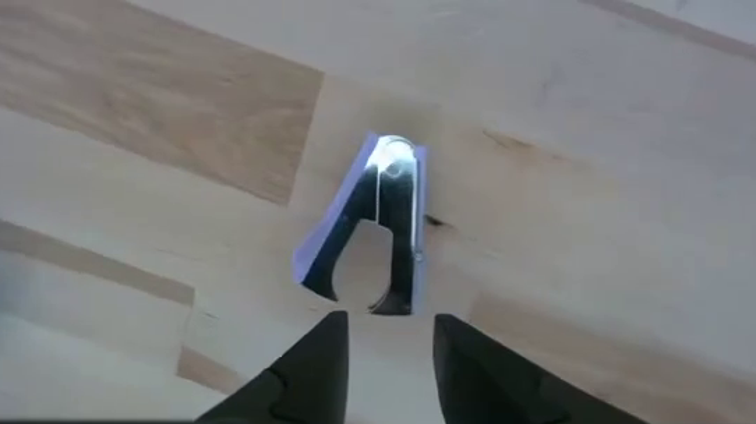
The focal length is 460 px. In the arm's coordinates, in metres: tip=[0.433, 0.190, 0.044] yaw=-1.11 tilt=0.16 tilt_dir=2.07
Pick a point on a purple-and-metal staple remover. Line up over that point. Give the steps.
Purple-and-metal staple remover: pixel (402, 209)
Where the gripper would land: (401, 264)
Error right in the image: about 0.000 m
Error up in the image: about 0.018 m
Image right, in the arm's axes = (cos(yaw), sin(yaw)) = (cos(-1.11), sin(-1.11)) = (0.445, -0.896)
Image up, in the arm's axes = (-sin(yaw), cos(yaw)) = (0.896, 0.445)
Move = error right * image right + error up * image up = 0.000 * (0.445, -0.896) + 0.018 * (0.896, 0.445) = (0.016, 0.008) m
New position = tip + move = (0.433, 0.190) + (0.016, 0.008) = (0.449, 0.198) m
Length of the move = sqrt(0.016^2 + 0.008^2) = 0.018 m
Lined up already (within 0.02 m)? 0.018 < 0.02, so yes
